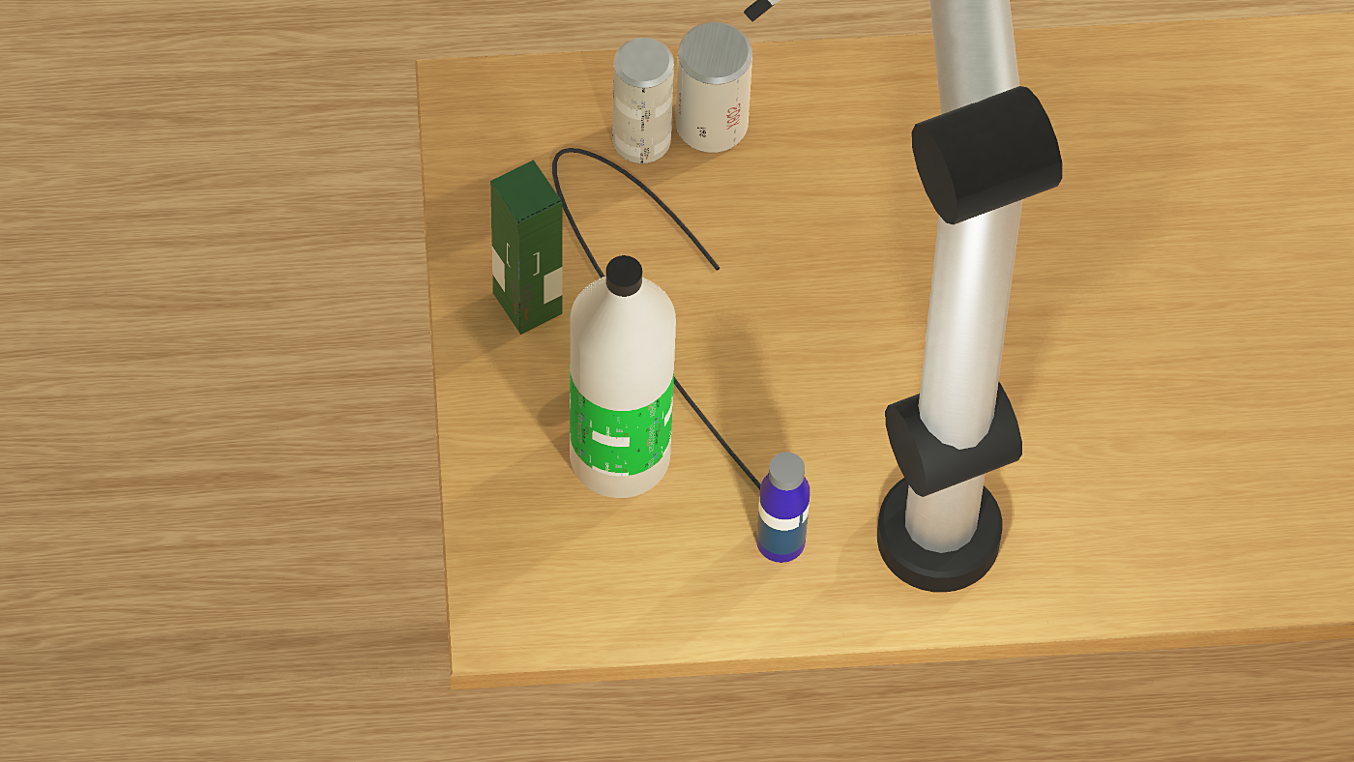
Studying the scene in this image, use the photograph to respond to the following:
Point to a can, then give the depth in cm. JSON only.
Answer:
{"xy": [713, 87], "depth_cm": 438.3}

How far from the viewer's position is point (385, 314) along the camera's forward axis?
5.09 m

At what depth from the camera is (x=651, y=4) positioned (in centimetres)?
528.5

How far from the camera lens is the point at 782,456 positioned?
4178 mm

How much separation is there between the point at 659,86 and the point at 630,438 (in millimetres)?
344

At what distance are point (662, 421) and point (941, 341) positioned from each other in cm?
35.4

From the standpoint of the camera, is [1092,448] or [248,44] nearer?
[1092,448]

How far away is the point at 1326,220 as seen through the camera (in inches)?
175.59

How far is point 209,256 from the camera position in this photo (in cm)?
511.9

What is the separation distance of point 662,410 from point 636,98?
1.061ft

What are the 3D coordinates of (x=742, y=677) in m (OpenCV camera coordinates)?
(0.064, 0.292, 4.895)

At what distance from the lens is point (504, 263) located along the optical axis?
4323mm

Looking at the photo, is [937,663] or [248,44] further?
[248,44]

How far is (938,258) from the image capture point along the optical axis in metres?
3.87

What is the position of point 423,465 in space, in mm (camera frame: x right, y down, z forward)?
(-256, 85, 5004)

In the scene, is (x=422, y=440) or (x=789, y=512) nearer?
(x=789, y=512)

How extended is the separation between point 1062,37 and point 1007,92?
799mm

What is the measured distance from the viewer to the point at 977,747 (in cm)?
486.2
